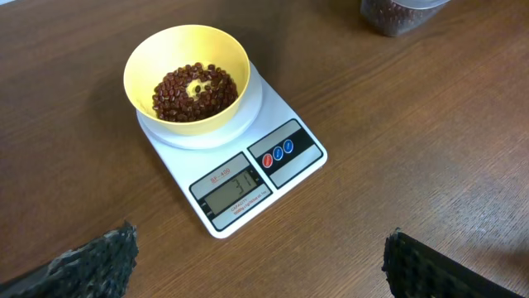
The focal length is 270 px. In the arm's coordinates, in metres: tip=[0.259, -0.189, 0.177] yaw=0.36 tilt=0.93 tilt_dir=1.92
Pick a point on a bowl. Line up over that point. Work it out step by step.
Bowl: pixel (184, 45)
Spot straight below the gripper: (259, 271)
Gap right in the picture ≈ -0.086 m
Gap up in the picture ≈ 0.222 m
Picture right, in the arm's axes = (cos(yaw), sin(yaw)) = (cos(0.36), sin(0.36)) = (0.936, 0.352)
Picture up, in the arm's axes = (-sin(yaw), cos(yaw)) = (-0.352, 0.936)
Move = gap right × picture right + gap up × picture up = -0.086 × (0.936, 0.352) + 0.222 × (-0.352, 0.936) = (-0.159, 0.178) m
Target = tip + move = (0.259, -0.189) + (-0.159, 0.178) = (0.100, -0.011) m
Length of the move = √((-0.159)² + 0.178²) = 0.239 m
Lined up to begin with (within 0.02 m)? 0.239 ≥ 0.02, so no
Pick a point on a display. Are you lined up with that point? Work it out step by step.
Display: pixel (241, 185)
Spot straight below the gripper: (259, 271)
Gap right in the picture ≈ -0.020 m
Gap up in the picture ≈ 0.082 m
Picture right, in the arm's axes = (cos(yaw), sin(yaw)) = (cos(0.36), sin(0.36)) = (0.936, 0.352)
Picture up, in the arm's axes = (-sin(yaw), cos(yaw)) = (-0.352, 0.936)
Move = gap right × picture right + gap up × picture up = -0.020 × (0.936, 0.352) + 0.082 × (-0.352, 0.936) = (-0.048, 0.070) m
Target = tip + move = (0.259, -0.189) + (-0.048, 0.070) = (0.211, -0.119) m
Length of the move = √((-0.048)² + 0.070²) = 0.085 m
Lined up (within 0.02 m)? 0.085 ≥ 0.02, so no
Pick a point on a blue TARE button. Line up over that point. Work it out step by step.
Blue TARE button: pixel (287, 145)
Spot straight below the gripper: (259, 271)
Gap right in the picture ≈ 0.028 m
Gap up in the picture ≈ 0.129 m
Picture right, in the arm's axes = (cos(yaw), sin(yaw)) = (cos(0.36), sin(0.36)) = (0.936, 0.352)
Picture up, in the arm's axes = (-sin(yaw), cos(yaw)) = (-0.352, 0.936)
Move = gap right × picture right + gap up × picture up = 0.028 × (0.936, 0.352) + 0.129 × (-0.352, 0.936) = (-0.019, 0.131) m
Target = tip + move = (0.259, -0.189) + (-0.019, 0.131) = (0.240, -0.058) m
Length of the move = √((-0.019)² + 0.131²) = 0.132 m
Lined up to begin with (within 0.02 m)? 0.132 ≥ 0.02, so no
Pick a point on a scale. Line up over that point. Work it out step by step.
Scale: pixel (235, 165)
Spot straight below the gripper: (259, 271)
Gap right in the picture ≈ -0.027 m
Gap up in the picture ≈ 0.102 m
Picture right, in the arm's axes = (cos(yaw), sin(yaw)) = (cos(0.36), sin(0.36)) = (0.936, 0.352)
Picture up, in the arm's axes = (-sin(yaw), cos(yaw)) = (-0.352, 0.936)
Move = gap right × picture right + gap up × picture up = -0.027 × (0.936, 0.352) + 0.102 × (-0.352, 0.936) = (-0.061, 0.086) m
Target = tip + move = (0.259, -0.189) + (-0.061, 0.086) = (0.198, -0.103) m
Length of the move = √((-0.061)² + 0.086²) = 0.105 m
Lined up to begin with (within 0.02 m)? 0.105 ≥ 0.02, so no
